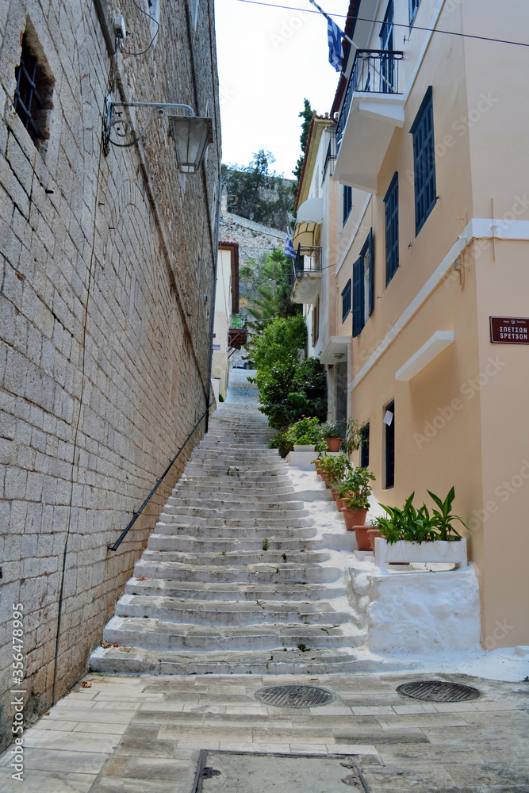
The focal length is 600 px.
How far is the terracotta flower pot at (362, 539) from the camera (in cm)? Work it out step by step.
Opposite edges: (362, 525), (362, 550)
True size ≈ 31.2 cm
Size in the image = 550 - 525 = 25 px
Depth = focal length · true size / size in the image = 600 · 31.2 / 25 = 748.8 cm
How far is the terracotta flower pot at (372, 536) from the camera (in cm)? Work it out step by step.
Opposite edges: (368, 529), (375, 555)
True size ≈ 29.8 cm
Size in the image = √((375 - 368)² + (555 - 529)²) = 27 px
Depth = focal length · true size / size in the image = 600 · 29.8 / 27 = 662.2 cm
